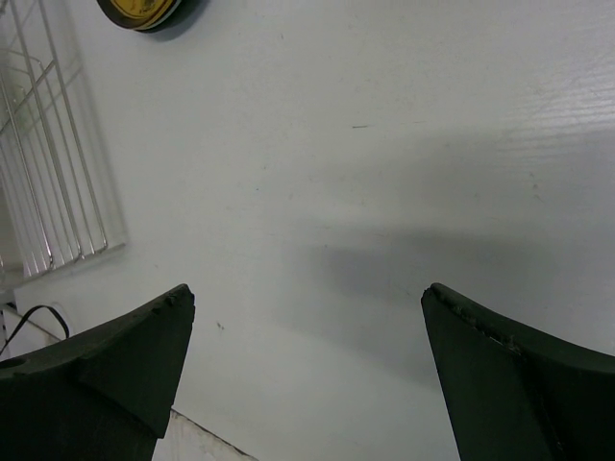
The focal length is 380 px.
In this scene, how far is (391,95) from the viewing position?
19.8cm

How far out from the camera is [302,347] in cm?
26.8

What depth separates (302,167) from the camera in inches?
9.52

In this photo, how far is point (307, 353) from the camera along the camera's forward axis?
266 mm

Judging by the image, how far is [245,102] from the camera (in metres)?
0.261

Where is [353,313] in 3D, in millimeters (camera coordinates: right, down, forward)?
(29, 48, 237)

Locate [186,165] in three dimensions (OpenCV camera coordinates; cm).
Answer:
(-9.9, -5.9, 31.3)

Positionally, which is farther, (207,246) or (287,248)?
(207,246)

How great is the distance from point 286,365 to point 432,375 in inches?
4.41

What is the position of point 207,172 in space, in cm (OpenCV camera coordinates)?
(-7.9, -5.1, 29.9)

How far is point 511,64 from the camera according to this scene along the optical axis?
0.163 meters

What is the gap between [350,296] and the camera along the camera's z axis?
23.6 centimetres

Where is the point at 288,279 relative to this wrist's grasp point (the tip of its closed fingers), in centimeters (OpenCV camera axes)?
(-1.1, 0.7, 11.7)

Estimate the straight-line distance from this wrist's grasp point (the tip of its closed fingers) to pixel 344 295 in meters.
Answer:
0.094

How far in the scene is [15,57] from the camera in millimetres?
473

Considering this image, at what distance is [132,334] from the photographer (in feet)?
0.322

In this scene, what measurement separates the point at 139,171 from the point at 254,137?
0.506 feet

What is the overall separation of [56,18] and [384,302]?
44.8 centimetres

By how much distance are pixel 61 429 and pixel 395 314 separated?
0.177 m

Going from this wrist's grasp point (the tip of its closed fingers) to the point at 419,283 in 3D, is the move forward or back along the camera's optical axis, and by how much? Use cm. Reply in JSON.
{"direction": "forward", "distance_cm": 5.8}

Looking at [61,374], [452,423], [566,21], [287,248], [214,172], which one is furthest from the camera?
[214,172]

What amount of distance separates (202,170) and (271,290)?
111mm

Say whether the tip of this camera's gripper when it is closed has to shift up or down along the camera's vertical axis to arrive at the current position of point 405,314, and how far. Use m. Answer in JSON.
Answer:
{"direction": "down", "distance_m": 0.020}

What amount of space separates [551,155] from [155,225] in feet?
1.042

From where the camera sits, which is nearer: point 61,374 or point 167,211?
point 61,374

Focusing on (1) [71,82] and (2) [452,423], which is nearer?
(2) [452,423]

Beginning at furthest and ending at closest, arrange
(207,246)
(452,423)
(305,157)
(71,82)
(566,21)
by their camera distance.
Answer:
1. (71,82)
2. (207,246)
3. (305,157)
4. (566,21)
5. (452,423)
